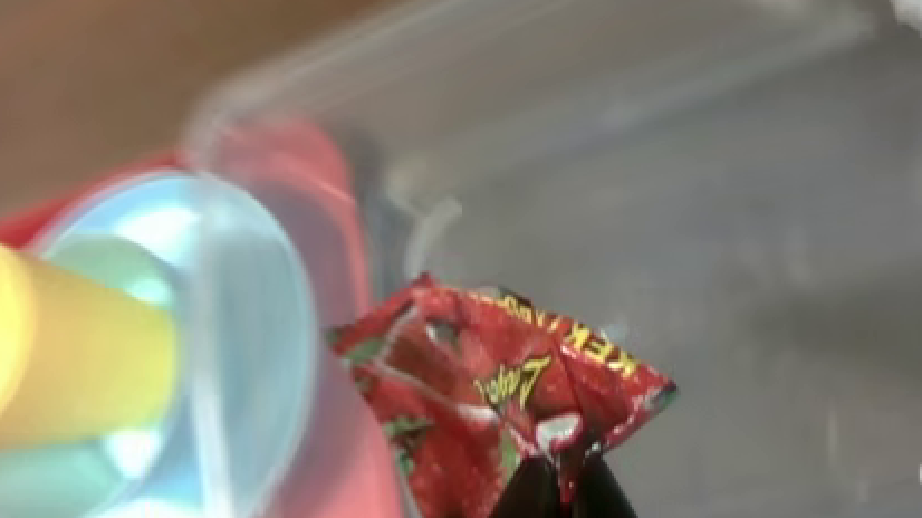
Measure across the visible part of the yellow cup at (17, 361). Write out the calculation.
Physical size ≈ 6.8 cm
Edges: (17, 253), (17, 447)
Size in the image = 447 - 253 = 194 px
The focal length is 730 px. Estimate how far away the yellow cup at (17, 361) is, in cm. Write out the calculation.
Distance = focal length × physical size / size in the image = 730 × 6.8 / 194 = 25.6 cm
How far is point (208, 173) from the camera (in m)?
0.225
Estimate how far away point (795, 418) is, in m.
0.246
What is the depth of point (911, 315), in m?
0.243
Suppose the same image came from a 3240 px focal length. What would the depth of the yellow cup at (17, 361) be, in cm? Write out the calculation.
Distance = focal length × physical size / size in the image = 3240 × 6.8 / 194 = 113.6 cm
